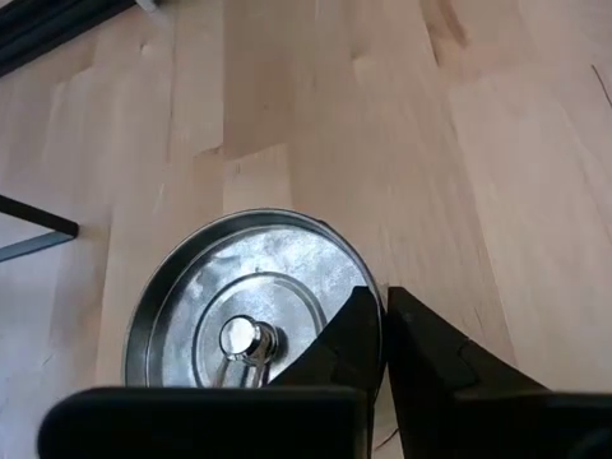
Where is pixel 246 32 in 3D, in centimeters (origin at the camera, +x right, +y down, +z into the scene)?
(-3.9, -13.2, 28.0)

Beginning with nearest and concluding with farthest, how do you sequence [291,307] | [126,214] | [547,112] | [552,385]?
[291,307], [552,385], [547,112], [126,214]

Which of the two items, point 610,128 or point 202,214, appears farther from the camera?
point 202,214

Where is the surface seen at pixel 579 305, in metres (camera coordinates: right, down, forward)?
(0.103, 0.029, 0.147)

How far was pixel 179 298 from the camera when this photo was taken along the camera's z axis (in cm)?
12.9

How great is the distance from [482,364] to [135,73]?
0.334 meters

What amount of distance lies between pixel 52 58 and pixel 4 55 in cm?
6.0

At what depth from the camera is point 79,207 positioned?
0.302m

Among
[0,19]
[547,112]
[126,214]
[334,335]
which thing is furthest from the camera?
[0,19]

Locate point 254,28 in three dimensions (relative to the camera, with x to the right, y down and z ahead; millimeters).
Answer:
(-34, -133, 278)

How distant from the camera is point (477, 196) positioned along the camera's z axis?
0.177m

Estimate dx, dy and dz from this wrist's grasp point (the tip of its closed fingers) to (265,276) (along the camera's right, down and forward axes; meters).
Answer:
(-0.030, -0.007, 0.011)

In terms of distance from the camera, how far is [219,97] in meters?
0.272

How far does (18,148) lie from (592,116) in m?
0.414

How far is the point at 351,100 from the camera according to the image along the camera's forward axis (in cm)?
22.4

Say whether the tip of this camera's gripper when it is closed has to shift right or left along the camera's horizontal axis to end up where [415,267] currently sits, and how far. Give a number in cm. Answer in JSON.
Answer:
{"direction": "right", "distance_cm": 3.0}

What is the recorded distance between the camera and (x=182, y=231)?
249 millimetres

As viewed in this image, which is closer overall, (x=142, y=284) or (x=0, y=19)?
(x=142, y=284)

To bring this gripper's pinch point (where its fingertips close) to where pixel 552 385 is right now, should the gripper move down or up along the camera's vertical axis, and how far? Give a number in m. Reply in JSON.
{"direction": "down", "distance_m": 0.037}

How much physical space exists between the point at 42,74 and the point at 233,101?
0.761 feet

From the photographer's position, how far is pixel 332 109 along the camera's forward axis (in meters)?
0.228

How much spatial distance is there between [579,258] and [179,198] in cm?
21.6

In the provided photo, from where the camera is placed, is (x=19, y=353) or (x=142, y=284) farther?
(x=19, y=353)

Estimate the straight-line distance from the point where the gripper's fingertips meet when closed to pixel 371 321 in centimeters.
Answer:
2.7

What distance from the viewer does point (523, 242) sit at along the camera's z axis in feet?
0.533

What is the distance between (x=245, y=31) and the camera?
28.1 cm

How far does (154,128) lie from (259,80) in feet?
0.275
